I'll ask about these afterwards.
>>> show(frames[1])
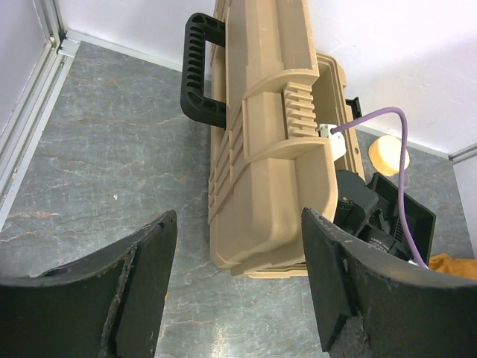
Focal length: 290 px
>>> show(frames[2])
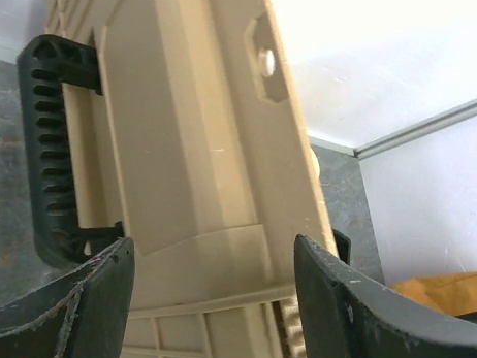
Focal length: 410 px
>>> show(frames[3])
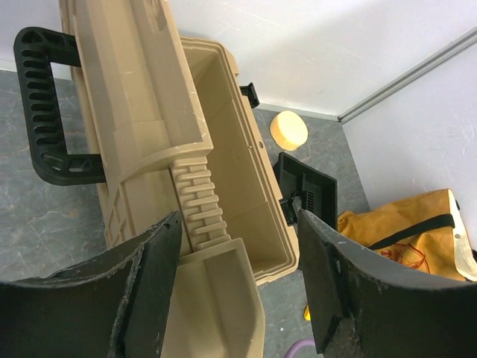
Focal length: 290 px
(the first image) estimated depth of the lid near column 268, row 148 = 0.190 m
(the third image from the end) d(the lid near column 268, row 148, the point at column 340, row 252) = 0.107 m
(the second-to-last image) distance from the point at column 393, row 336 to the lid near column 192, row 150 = 0.130 m
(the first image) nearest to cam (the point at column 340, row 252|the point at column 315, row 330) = The point at column 340, row 252
